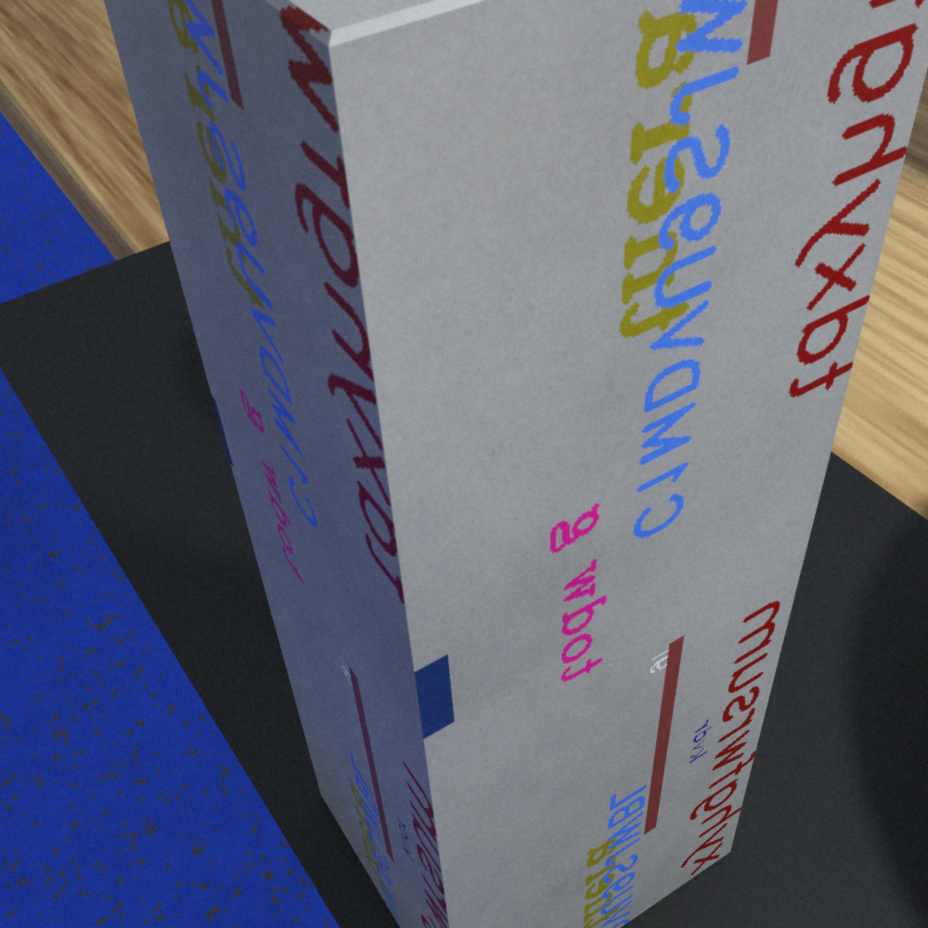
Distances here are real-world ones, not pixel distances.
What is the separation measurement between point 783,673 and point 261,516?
166 millimetres

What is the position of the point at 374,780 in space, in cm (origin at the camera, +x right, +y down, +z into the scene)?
(-1.6, 5.7, 20.0)

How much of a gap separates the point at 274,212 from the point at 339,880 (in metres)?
0.19

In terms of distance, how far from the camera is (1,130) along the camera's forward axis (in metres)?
2.57

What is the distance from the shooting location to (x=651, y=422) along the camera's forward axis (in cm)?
13.8

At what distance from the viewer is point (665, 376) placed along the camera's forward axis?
13.3 cm

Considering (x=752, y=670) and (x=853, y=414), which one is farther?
(x=853, y=414)

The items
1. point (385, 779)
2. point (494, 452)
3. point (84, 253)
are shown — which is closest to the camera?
point (494, 452)

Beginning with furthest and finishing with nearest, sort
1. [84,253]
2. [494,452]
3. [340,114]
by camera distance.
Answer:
1. [84,253]
2. [494,452]
3. [340,114]

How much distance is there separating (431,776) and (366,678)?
19mm

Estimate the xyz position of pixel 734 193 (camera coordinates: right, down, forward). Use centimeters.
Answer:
(3.0, -3.0, 12.1)

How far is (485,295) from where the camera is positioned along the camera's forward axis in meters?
0.11

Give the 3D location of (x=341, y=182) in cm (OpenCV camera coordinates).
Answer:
(-1.0, -2.4, 9.4)

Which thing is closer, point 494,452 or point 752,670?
point 494,452

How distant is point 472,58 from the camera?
0.302 ft

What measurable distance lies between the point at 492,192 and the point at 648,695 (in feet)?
0.35

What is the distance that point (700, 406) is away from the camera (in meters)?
0.14

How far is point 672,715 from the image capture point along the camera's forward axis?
19.4cm

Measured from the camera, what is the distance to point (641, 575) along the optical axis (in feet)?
0.52

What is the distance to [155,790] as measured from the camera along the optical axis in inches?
51.84

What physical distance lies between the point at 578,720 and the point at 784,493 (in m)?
0.05

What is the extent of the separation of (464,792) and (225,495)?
204 millimetres
